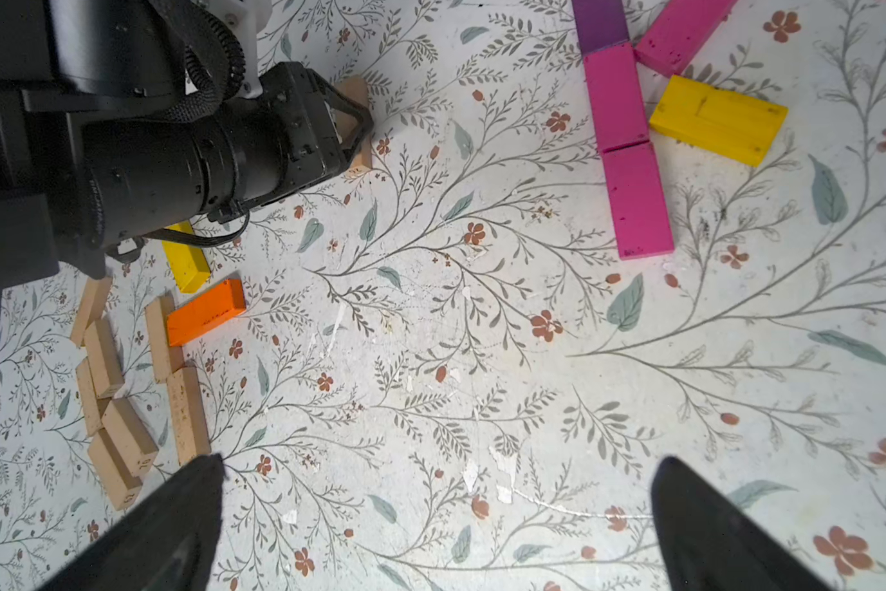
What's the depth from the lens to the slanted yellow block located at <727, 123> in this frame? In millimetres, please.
238 millimetres
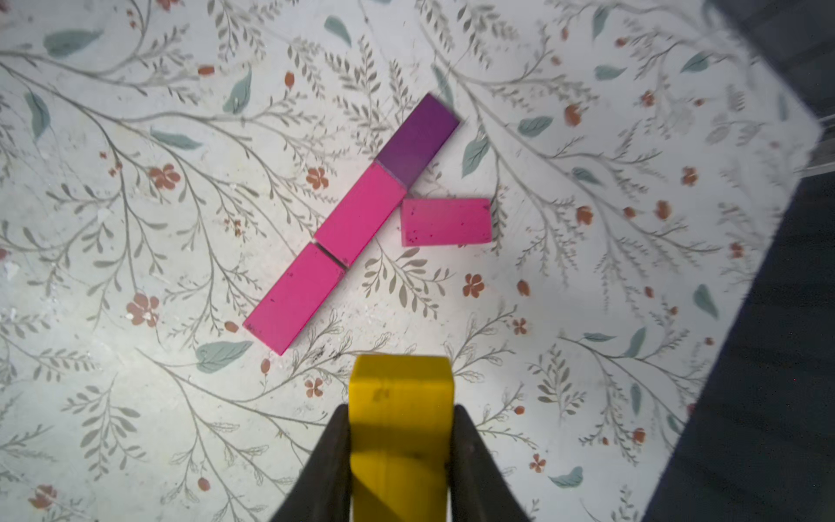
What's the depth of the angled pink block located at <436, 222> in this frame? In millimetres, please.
194 millimetres
